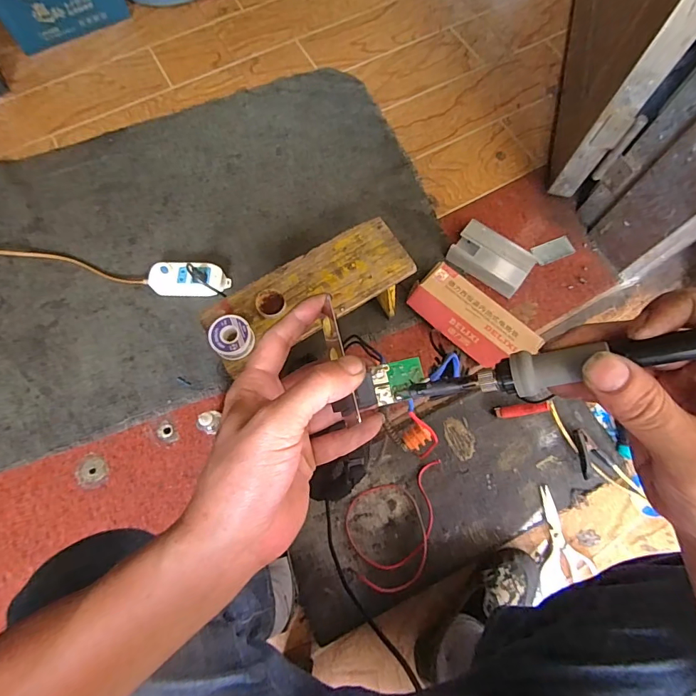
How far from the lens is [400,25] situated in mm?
1028

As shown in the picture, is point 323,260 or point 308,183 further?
point 308,183

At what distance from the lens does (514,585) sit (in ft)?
2.193

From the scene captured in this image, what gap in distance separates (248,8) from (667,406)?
1.283m

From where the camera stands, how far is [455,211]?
0.858m

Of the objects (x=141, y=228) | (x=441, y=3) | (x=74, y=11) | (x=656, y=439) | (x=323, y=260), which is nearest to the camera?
(x=656, y=439)

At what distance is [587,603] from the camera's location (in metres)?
0.407

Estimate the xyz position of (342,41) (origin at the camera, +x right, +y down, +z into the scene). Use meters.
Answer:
(-0.013, -0.745, 1.008)

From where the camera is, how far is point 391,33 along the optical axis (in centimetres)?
101.9

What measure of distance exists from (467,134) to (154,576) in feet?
3.256

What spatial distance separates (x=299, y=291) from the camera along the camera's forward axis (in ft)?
1.942

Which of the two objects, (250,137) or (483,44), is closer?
(250,137)

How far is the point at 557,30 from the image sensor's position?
1.009 metres

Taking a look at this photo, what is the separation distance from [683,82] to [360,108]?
596 millimetres

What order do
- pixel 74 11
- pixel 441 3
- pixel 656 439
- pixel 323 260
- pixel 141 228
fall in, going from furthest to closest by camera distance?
pixel 441 3 > pixel 74 11 > pixel 141 228 > pixel 323 260 > pixel 656 439

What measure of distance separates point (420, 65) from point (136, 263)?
0.797 meters

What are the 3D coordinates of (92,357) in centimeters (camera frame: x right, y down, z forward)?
(-46.7, 1.8, 75.5)

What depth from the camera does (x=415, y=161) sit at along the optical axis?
89.7 centimetres

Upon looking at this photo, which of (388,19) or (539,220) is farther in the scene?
(388,19)

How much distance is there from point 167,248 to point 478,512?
0.778 m

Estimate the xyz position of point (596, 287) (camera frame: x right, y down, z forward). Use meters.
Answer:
(0.482, -0.117, 0.804)

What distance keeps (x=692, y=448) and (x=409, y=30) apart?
1.185m

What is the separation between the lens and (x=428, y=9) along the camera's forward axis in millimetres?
1048
